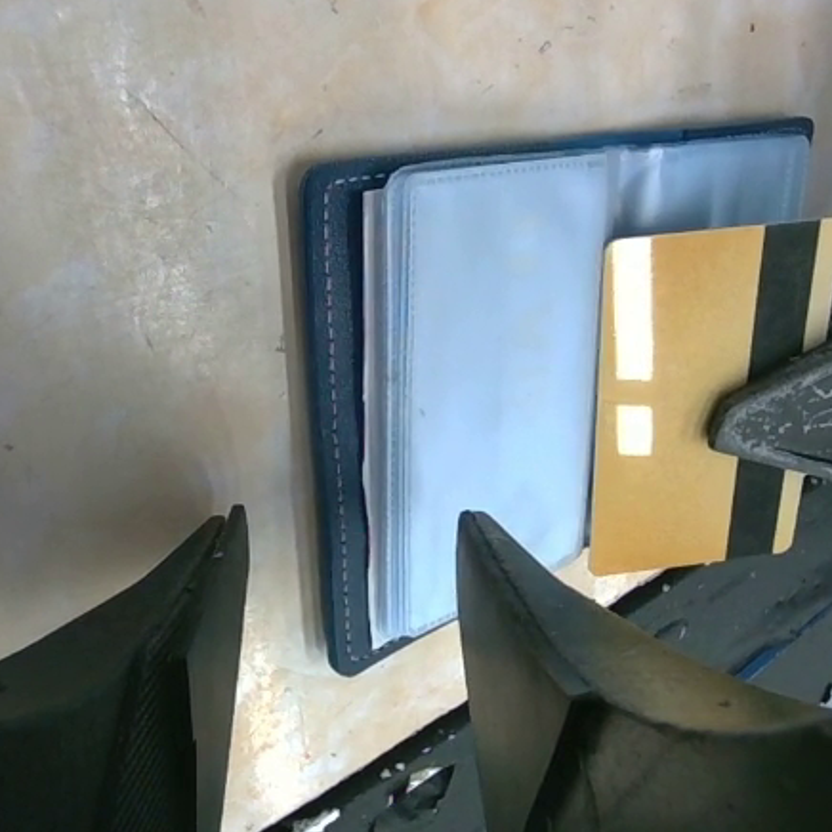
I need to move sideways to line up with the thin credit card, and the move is 8 cm right.
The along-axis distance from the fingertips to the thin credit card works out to 6 cm.
